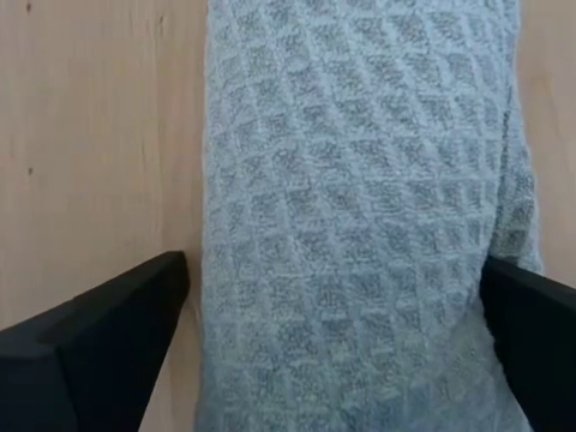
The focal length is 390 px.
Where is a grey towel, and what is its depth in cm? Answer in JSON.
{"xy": [371, 184], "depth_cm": 7.5}
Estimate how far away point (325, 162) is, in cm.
7.5
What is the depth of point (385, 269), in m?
0.076
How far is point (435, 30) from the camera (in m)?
0.081
